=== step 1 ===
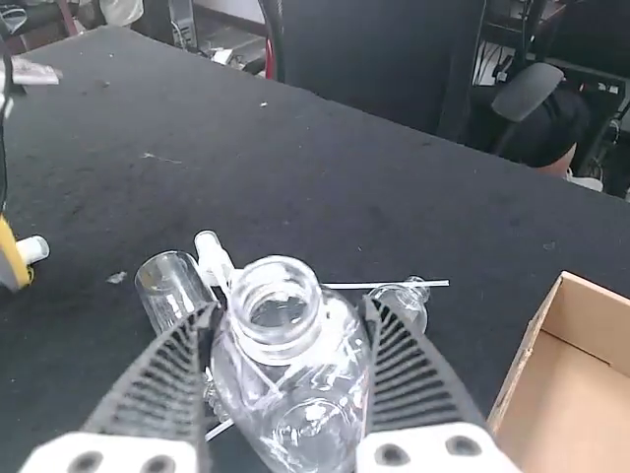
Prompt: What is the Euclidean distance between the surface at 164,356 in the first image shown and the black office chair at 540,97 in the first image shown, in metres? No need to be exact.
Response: 0.90 m

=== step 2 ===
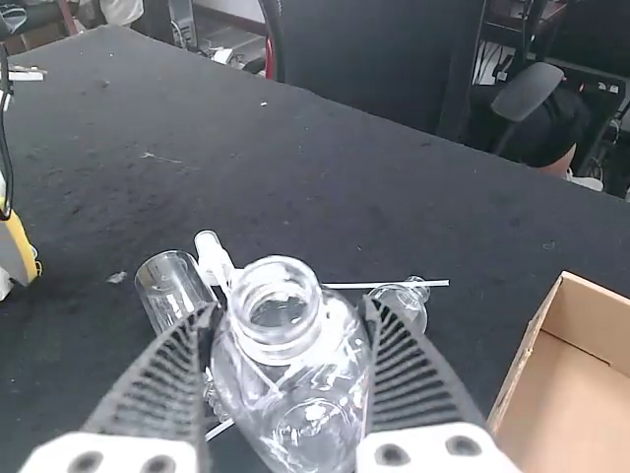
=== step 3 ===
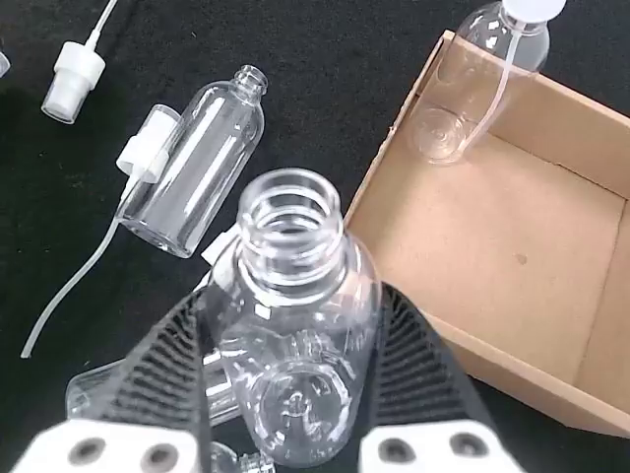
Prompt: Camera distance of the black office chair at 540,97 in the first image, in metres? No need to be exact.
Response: 0.83 m

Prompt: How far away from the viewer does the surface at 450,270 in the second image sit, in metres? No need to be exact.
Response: 0.32 m

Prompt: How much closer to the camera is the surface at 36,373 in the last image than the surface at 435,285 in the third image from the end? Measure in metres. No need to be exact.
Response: 0.09 m

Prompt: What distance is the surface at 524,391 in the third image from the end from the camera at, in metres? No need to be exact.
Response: 0.26 m

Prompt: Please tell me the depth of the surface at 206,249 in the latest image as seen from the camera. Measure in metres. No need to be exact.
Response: 0.24 m

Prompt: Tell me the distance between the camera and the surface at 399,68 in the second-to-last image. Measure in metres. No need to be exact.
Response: 0.71 m

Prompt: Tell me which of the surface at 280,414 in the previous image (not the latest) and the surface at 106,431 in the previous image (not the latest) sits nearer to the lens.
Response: The surface at 106,431 in the previous image (not the latest)

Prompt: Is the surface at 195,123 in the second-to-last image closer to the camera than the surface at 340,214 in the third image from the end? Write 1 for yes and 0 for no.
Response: 0

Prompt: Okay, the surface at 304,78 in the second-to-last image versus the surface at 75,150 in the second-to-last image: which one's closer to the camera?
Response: The surface at 75,150 in the second-to-last image

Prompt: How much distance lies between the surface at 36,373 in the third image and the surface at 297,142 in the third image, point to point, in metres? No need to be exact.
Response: 0.18 m

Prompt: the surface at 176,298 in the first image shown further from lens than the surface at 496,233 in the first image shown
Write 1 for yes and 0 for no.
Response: 0

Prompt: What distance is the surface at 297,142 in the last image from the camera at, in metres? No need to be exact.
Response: 0.27 m

